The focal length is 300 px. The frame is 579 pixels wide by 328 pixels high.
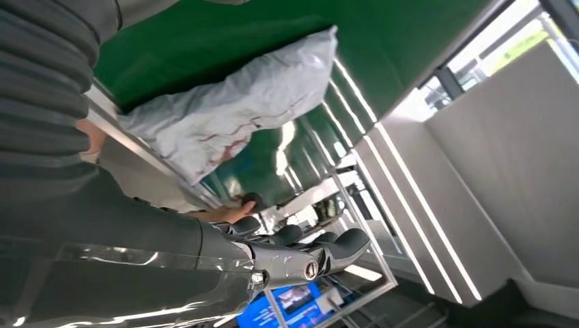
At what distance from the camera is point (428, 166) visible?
332.5cm

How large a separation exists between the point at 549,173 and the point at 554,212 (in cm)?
36.3

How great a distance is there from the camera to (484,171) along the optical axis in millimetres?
2869

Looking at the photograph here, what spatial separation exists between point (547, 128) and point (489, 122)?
0.458m

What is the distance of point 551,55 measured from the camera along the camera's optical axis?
196.6cm

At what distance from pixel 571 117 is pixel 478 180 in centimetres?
108.8

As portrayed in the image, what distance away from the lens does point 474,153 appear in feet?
9.480

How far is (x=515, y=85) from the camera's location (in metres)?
2.246

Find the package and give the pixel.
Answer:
(233, 110)

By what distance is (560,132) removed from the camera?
2.116 metres

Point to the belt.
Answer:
(205, 40)

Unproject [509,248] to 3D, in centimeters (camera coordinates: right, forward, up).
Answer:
(228.5, 301.4, -83.4)

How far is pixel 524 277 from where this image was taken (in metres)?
2.916

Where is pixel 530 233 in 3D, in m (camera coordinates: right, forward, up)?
(2.250, 2.700, -0.608)

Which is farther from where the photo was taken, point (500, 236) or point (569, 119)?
point (500, 236)

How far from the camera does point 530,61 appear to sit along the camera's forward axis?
6.829 feet

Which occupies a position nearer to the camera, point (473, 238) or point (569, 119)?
point (569, 119)

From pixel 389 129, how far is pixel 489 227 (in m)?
1.482
